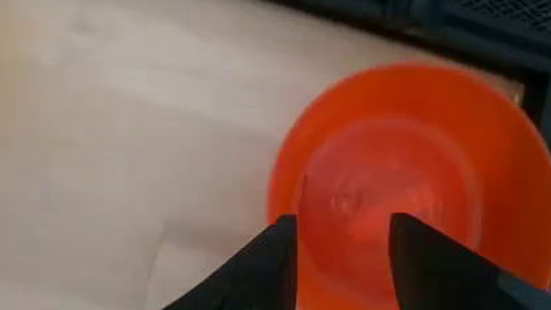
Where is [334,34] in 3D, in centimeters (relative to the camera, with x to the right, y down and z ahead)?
(3.0, -6.1, 22.0)

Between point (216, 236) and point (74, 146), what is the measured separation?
77 millimetres

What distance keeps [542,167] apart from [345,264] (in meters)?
0.096

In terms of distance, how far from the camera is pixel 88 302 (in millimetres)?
198

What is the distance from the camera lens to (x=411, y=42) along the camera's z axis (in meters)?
0.215

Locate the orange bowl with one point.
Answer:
[419, 208]

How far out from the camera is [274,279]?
0.071 meters

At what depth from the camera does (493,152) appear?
195 mm

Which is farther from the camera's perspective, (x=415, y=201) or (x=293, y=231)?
(x=415, y=201)

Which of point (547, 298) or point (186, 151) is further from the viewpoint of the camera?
point (186, 151)

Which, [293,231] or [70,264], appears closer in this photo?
[293,231]

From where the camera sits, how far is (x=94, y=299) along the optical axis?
19.8cm

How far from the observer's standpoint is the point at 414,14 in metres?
0.194

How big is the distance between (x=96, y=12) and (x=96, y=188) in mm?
84

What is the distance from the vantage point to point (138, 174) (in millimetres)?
206

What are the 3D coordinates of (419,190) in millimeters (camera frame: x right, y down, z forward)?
(70, 17, 209)

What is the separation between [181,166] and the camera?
0.682 ft

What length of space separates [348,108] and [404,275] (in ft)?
0.376
